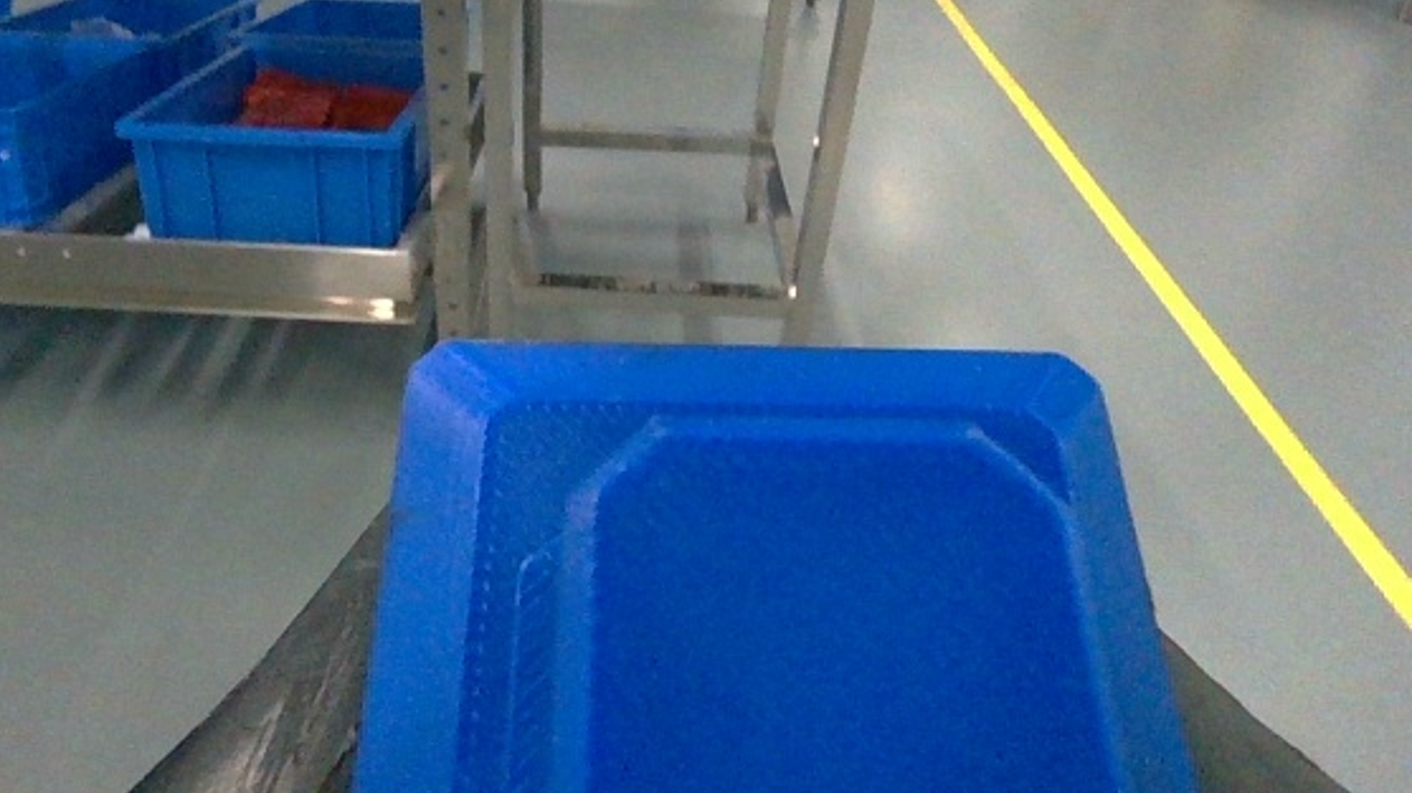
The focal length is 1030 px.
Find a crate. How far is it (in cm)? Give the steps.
Position in the image: (221, 178)
Edges: (133, 145), (427, 145)
Size in pixels = 427 - 133 = 294 px
Physical size ≈ 37.0 cm
Depth = focal length * physical size / size in pixels = 1030 * 37.0 / 294 = 129.6 cm
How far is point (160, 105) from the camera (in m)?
1.36
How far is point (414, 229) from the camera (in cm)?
138.9
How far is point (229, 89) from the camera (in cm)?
158.6
